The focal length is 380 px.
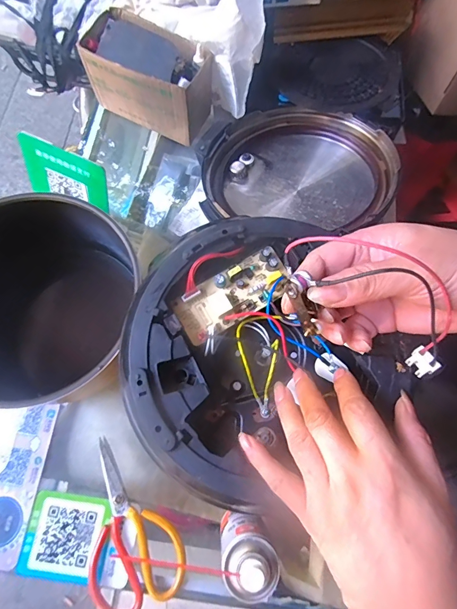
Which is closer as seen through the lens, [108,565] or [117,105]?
[108,565]

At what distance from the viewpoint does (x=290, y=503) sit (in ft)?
0.873

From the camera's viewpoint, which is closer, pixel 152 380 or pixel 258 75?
pixel 152 380

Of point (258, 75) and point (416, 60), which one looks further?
point (416, 60)

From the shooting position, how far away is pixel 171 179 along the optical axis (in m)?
0.697

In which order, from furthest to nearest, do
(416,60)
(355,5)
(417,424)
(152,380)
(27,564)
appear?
(416,60) → (355,5) → (27,564) → (152,380) → (417,424)

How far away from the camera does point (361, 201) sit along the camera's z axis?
1.679ft

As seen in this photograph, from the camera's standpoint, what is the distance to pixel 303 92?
57.7 cm

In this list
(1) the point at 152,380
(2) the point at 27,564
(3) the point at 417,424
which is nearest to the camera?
(3) the point at 417,424

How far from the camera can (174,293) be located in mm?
351

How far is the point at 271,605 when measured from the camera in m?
0.444

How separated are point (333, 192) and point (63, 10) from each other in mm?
1057

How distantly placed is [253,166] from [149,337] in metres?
0.370

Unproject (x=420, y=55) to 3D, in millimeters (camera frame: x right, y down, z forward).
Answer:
(389, -506, 741)

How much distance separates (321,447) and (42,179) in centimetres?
46.1

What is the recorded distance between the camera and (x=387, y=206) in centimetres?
47.2

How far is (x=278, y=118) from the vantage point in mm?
583

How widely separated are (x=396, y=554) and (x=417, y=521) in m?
0.022

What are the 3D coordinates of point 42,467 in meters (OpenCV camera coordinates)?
(-0.232, 0.202, 0.479)

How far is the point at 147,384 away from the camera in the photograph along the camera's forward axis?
11.97 inches

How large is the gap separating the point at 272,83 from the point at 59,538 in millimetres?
703

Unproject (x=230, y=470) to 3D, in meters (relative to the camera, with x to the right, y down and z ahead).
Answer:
(0.002, 0.127, 0.292)

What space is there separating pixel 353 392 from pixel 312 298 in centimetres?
8.2
